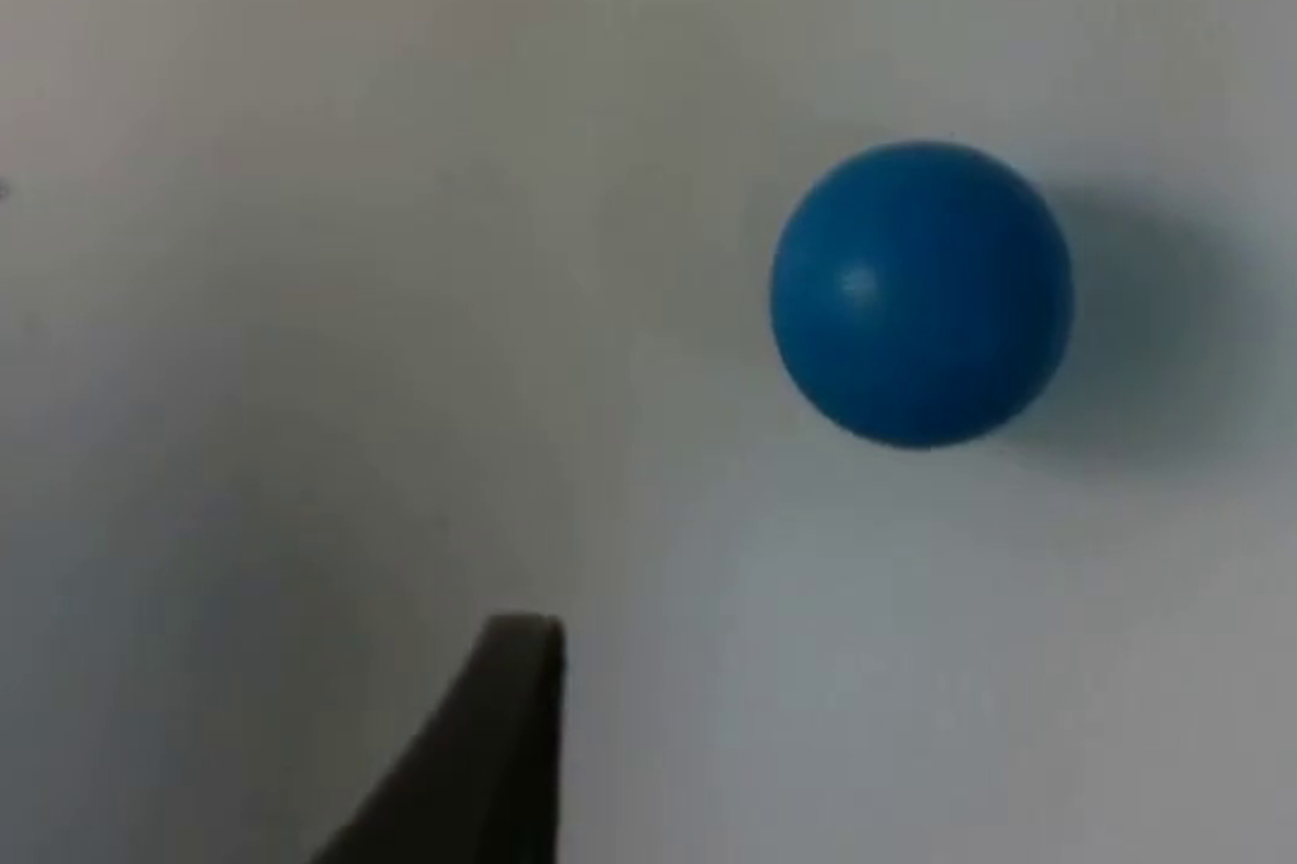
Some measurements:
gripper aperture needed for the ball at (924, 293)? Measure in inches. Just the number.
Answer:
1.7
